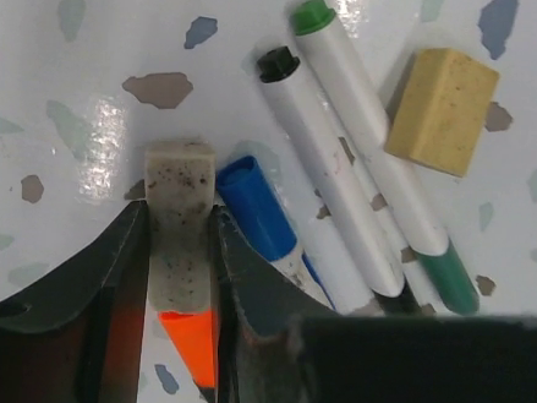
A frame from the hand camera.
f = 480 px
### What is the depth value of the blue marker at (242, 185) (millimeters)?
144

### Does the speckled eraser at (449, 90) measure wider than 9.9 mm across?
yep

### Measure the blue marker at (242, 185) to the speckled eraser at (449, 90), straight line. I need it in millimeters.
64

